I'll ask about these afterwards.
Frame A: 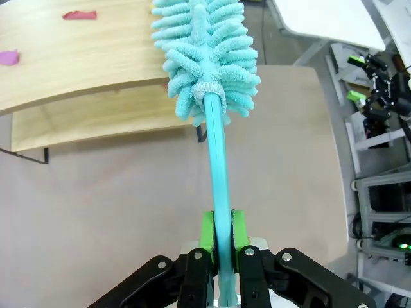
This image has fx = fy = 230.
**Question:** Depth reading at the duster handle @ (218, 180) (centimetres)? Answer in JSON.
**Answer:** {"result_cm": 12.8}

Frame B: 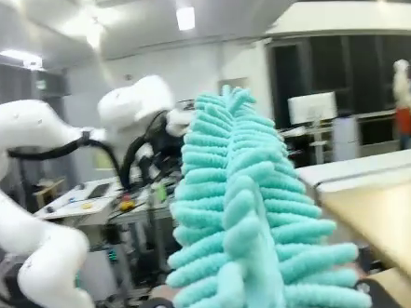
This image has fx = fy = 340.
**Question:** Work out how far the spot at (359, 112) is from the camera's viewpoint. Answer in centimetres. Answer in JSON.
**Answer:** {"result_cm": 640.9}

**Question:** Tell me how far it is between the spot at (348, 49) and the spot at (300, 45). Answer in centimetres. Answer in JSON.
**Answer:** {"result_cm": 99.8}

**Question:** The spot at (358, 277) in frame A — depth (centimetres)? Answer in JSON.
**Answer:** {"result_cm": 162.6}

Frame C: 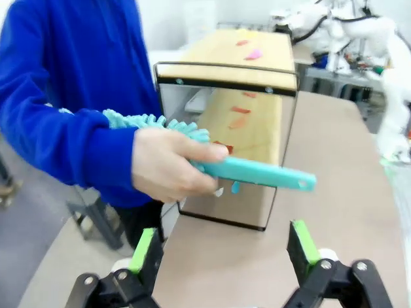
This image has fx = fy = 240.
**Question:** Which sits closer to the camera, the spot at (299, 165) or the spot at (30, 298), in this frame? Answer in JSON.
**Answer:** {"result": "spot at (299, 165)"}

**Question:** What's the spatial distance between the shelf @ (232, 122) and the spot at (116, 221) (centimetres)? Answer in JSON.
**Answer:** {"result_cm": 125.1}

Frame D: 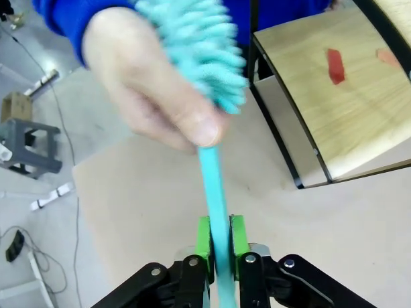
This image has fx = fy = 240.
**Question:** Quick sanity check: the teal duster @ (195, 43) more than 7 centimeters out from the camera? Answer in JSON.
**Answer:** {"result": true}

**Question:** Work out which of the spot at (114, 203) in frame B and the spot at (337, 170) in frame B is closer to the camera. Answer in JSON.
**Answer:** {"result": "spot at (337, 170) in frame B"}

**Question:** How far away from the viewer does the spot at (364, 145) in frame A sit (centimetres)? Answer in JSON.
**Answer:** {"result_cm": 166.1}

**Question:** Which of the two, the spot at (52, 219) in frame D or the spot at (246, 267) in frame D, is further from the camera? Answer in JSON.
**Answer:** {"result": "spot at (52, 219) in frame D"}

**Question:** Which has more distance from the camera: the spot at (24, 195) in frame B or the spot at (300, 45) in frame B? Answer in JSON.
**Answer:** {"result": "spot at (300, 45) in frame B"}

